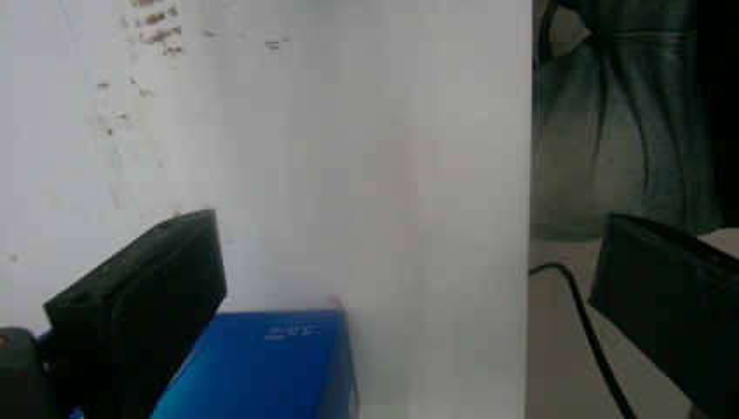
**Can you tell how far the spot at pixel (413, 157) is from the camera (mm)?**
258 millimetres.

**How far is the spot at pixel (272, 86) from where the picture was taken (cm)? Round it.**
25 centimetres.

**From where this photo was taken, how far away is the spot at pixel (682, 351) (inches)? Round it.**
3 inches.

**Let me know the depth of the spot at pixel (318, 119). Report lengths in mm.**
256 millimetres.

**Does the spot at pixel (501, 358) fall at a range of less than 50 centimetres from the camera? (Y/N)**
Y.

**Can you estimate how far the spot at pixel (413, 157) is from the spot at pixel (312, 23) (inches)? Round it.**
4 inches.

